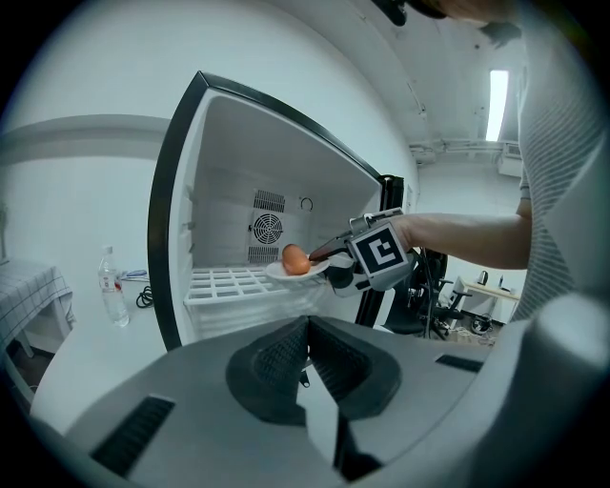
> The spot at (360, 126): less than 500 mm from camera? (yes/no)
no
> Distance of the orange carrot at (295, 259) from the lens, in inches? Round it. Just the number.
10
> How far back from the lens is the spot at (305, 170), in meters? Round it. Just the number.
0.29
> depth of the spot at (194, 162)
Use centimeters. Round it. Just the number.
13
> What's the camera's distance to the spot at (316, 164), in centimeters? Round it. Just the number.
26
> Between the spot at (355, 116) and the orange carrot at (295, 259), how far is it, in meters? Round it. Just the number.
1.48
